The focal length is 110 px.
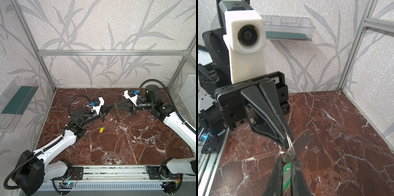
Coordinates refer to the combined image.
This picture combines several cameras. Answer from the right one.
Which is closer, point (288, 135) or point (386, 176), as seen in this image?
point (288, 135)

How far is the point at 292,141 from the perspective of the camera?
4.15 inches

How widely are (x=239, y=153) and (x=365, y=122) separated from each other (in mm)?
625

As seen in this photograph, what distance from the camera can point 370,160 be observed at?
1.530 feet

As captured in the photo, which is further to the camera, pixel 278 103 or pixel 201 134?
pixel 201 134

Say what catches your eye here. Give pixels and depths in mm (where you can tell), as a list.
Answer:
- keyring [306,140]
- green key [286,170]: 80 mm

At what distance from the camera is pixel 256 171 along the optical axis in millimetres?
386

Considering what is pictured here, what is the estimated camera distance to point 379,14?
0.570 meters

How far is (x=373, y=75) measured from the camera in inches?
24.66

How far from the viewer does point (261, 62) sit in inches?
6.03

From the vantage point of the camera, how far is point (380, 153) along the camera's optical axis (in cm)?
49.3

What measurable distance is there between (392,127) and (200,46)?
2.526 ft

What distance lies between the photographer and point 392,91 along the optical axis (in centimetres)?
54.1

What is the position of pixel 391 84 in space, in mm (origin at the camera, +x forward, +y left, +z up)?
(545, -426, 58)

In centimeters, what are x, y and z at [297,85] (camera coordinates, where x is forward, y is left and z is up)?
(81.2, -0.3, 8.1)

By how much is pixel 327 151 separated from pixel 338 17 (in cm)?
63.3

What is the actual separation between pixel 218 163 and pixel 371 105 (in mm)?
772

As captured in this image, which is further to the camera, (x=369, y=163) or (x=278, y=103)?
(x=369, y=163)
